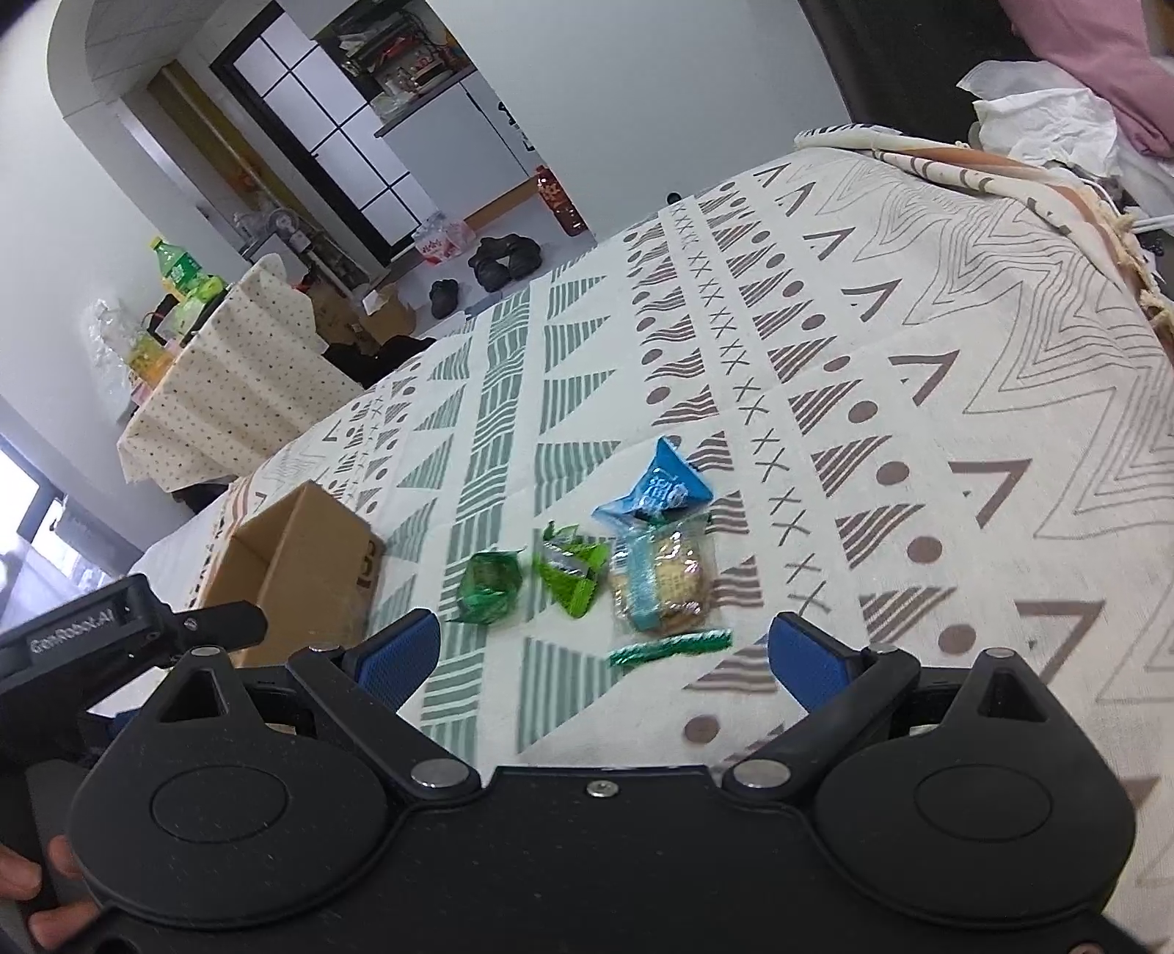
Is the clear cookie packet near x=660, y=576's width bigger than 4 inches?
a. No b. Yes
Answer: a
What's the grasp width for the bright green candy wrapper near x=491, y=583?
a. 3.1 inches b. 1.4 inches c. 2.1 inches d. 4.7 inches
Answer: b
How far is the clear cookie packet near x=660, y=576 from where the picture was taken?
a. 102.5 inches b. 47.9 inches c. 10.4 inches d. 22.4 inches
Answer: c
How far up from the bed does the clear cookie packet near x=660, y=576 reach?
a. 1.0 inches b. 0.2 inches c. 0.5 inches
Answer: a
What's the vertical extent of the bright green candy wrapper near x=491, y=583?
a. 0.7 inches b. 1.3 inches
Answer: b
